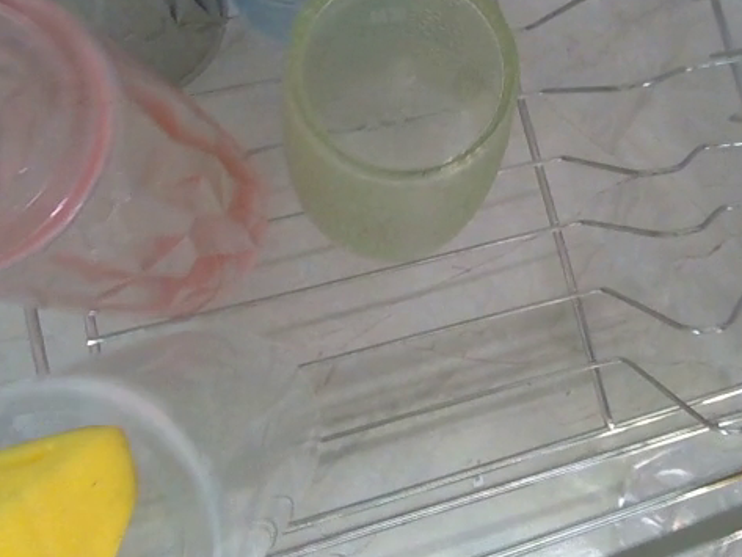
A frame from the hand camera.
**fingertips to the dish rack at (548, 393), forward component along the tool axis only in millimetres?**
Around 152 millimetres to go.

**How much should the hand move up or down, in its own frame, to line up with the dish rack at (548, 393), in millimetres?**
Shift 120 millimetres down.

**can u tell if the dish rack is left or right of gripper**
Pretty sure it's right.

